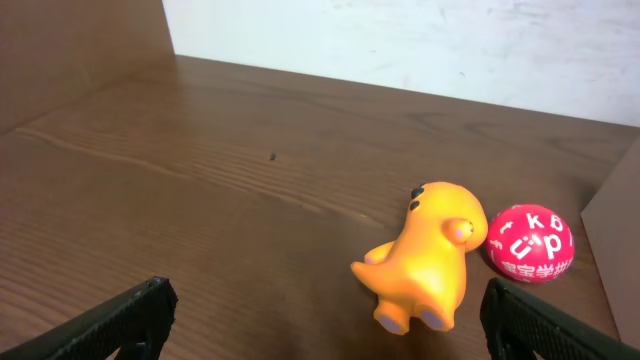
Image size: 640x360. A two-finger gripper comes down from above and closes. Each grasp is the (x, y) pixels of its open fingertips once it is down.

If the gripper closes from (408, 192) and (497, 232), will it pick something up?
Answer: No

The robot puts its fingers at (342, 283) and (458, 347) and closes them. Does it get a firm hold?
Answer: No

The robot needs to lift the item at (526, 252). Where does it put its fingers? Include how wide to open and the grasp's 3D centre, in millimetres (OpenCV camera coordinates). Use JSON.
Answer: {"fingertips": [[390, 220], [479, 266]], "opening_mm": 74, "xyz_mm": [86, 48, 257]}

